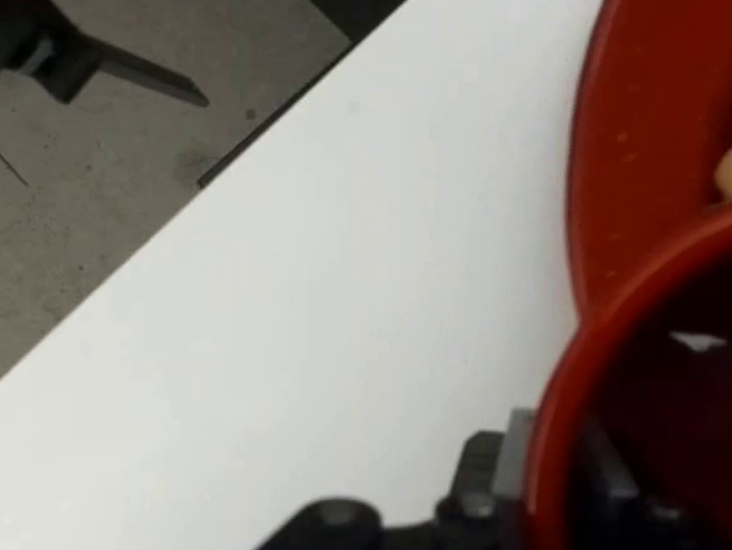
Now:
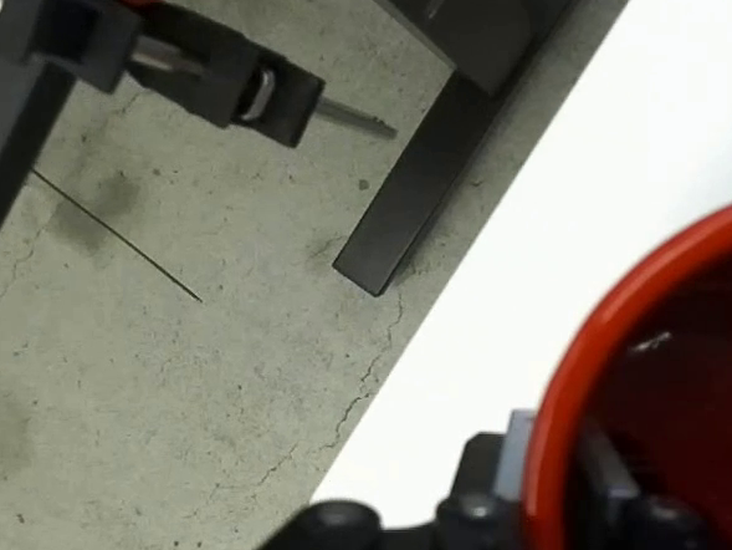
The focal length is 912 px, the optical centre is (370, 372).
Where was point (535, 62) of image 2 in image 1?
hidden
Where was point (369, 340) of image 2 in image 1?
hidden
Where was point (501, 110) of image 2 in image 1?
hidden
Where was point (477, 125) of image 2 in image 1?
hidden
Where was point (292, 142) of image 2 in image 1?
[55, 107]
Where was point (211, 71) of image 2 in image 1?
out of view
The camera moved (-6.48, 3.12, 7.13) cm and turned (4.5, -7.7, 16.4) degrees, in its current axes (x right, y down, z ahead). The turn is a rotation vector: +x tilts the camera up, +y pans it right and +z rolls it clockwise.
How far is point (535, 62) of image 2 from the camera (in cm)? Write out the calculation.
In image 1: hidden, so can't triangulate
Estimated depth ≈ 109.4 cm
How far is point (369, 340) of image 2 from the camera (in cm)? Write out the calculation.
In image 1: hidden, so can't triangulate
Estimated depth ≈ 122.6 cm
